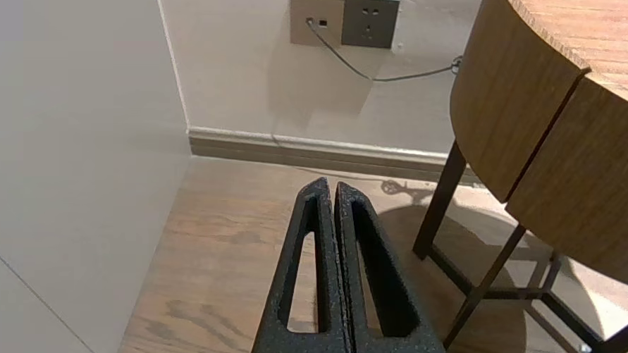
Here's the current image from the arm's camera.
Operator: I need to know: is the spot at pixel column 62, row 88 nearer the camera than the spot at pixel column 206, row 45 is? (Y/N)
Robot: Y
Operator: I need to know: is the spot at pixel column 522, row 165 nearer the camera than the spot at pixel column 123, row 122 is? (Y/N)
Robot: Y
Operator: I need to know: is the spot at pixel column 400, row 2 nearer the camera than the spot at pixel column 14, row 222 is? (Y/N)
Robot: N
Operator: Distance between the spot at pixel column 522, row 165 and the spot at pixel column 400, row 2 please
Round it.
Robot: The real-world distance between the spot at pixel column 522, row 165 and the spot at pixel column 400, row 2 is approximately 39cm.
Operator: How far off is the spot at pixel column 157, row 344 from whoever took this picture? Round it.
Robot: The z-distance from the camera to the spot at pixel column 157, row 344 is 67cm.
